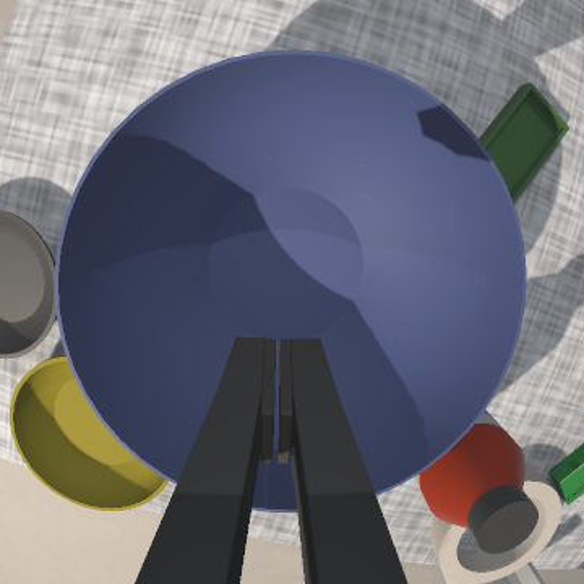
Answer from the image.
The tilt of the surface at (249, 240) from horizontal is 0 deg.
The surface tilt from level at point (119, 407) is 85 deg.
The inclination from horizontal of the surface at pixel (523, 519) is 0 deg.
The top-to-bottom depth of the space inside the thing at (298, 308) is 92 mm.
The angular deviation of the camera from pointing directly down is 13 deg.
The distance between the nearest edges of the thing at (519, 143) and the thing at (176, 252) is 46 mm.
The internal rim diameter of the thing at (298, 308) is 182 mm.
